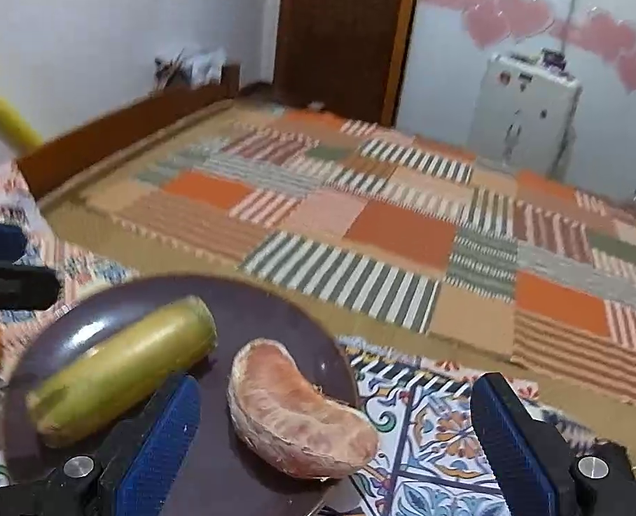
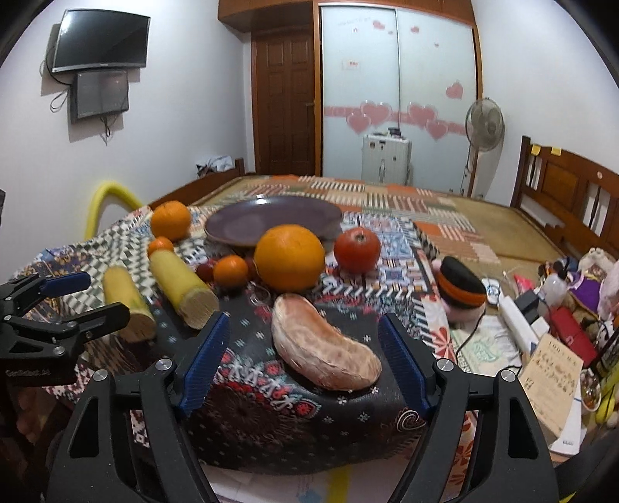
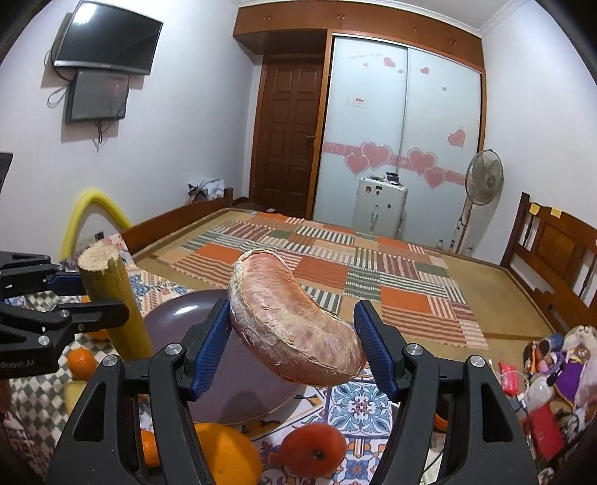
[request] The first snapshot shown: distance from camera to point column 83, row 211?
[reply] Point column 83, row 211 sits about 73.3 cm away.
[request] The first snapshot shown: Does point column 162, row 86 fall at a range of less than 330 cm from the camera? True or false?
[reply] true
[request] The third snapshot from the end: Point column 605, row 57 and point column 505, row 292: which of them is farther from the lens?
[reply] Point column 605, row 57 is the farther one.
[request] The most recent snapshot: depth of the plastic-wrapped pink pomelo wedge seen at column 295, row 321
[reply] Looks like 9.4 cm.
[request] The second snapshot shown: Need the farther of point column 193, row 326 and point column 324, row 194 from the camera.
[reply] Point column 324, row 194 is more distant.
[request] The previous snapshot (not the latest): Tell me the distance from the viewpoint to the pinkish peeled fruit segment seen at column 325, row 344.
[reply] About 14.4 cm from the camera.
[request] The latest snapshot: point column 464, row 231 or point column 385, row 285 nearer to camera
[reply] Point column 385, row 285 is nearer the lens.
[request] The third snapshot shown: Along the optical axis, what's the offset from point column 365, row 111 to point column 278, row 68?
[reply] Roughly 52.4 cm farther from the camera.
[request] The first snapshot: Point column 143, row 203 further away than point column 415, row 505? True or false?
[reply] true
